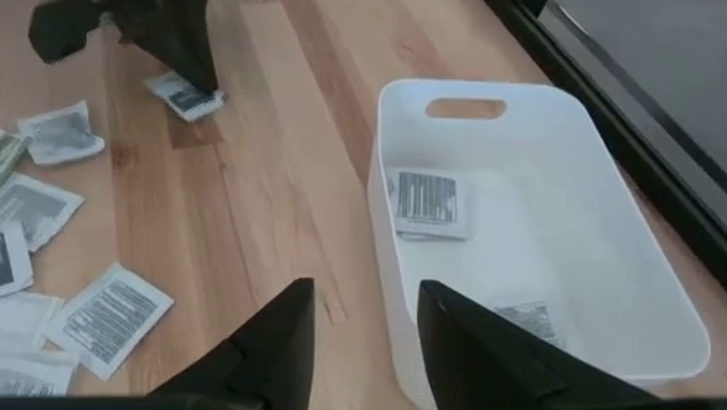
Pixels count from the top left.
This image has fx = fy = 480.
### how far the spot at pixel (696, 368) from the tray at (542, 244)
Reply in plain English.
Roughly 13.4 centimetres.

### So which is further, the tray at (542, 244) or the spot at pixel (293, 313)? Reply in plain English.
Probably the tray at (542, 244).

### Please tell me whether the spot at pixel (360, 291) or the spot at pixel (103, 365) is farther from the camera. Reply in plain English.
The spot at pixel (360, 291) is further away.

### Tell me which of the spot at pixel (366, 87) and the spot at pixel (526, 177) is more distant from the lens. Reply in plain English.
the spot at pixel (366, 87)

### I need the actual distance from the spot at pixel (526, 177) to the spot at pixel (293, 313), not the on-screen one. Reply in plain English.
Around 31.8 centimetres.

